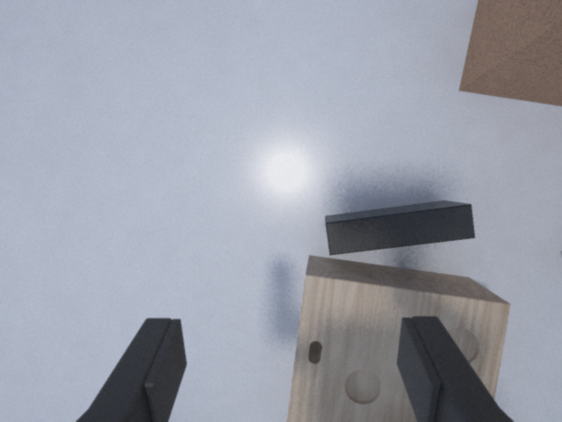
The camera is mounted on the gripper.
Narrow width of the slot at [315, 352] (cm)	0.7 cm
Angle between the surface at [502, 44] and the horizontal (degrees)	90°
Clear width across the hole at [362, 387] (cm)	2.0 cm
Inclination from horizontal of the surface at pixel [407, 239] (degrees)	0°
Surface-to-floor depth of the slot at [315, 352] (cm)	1.2 cm
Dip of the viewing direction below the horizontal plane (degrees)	83°
